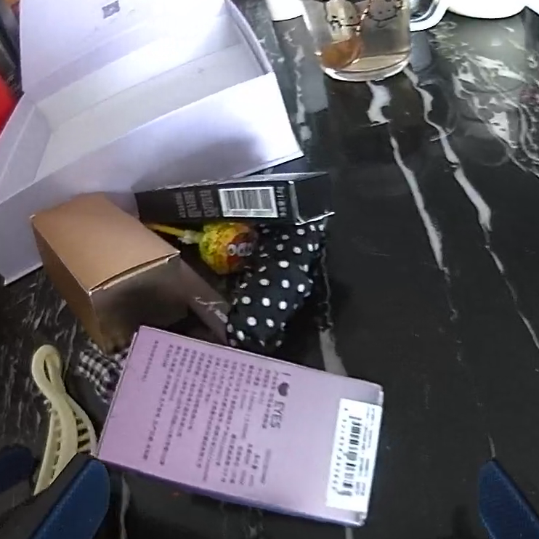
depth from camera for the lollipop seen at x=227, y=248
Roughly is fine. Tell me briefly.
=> That's 8 in.
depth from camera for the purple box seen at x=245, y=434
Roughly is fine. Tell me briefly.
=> That's 6 in.
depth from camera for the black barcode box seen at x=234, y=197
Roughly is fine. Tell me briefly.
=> That's 7 in.
